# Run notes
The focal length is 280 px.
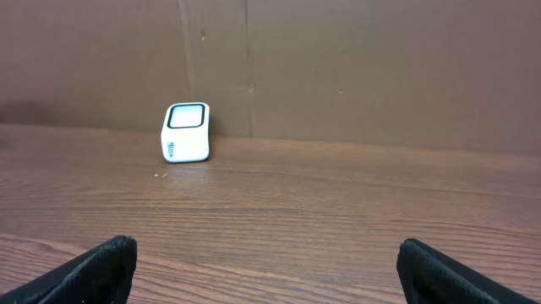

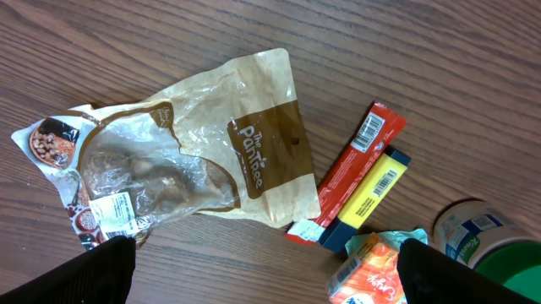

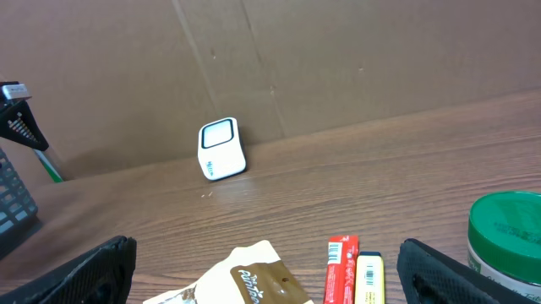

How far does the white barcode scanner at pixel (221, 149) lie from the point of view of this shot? about 53.8 centimeters
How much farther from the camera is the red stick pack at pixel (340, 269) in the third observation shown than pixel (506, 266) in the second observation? 8.0 centimeters
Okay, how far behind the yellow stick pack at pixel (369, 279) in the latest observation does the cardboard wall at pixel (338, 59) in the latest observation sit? about 28.6 centimeters
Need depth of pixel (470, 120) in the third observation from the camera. about 46.7 centimeters
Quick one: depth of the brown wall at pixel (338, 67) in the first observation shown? about 55.0 centimeters
